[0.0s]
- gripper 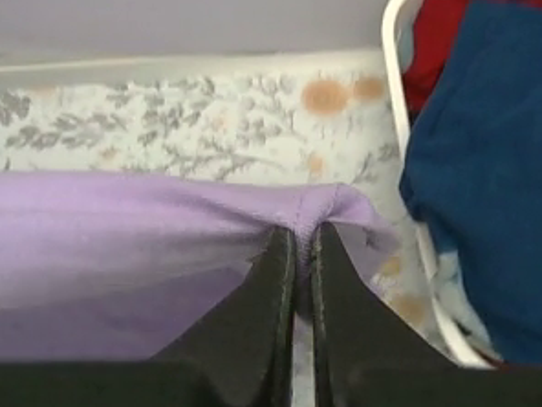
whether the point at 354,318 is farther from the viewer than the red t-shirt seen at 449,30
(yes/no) No
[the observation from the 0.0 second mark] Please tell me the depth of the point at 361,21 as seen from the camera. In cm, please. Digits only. 64.3
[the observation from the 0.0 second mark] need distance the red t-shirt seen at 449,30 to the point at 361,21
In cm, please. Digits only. 11.9
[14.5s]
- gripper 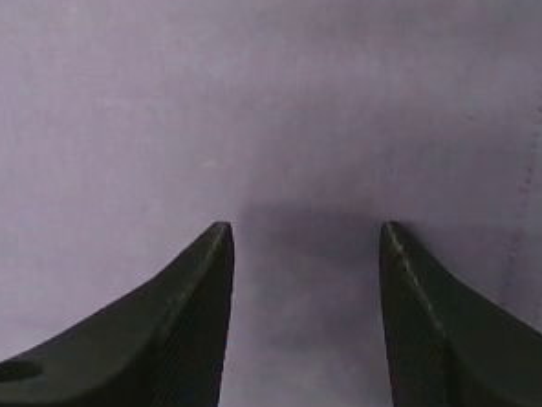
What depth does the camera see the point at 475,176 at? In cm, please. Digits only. 14.2
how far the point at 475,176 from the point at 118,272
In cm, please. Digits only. 8.9
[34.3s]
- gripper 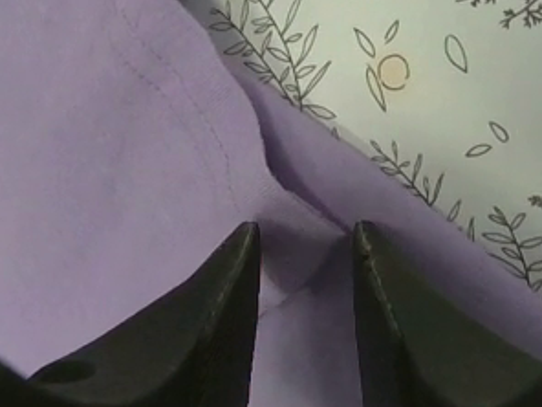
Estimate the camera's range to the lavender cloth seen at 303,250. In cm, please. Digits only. 15.7
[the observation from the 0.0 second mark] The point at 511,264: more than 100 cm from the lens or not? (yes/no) No
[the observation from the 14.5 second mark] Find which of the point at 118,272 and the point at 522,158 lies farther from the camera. point at 118,272
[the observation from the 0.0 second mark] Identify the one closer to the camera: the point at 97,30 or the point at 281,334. point at 281,334
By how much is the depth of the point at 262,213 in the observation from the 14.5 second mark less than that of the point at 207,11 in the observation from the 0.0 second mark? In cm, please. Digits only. 47.0
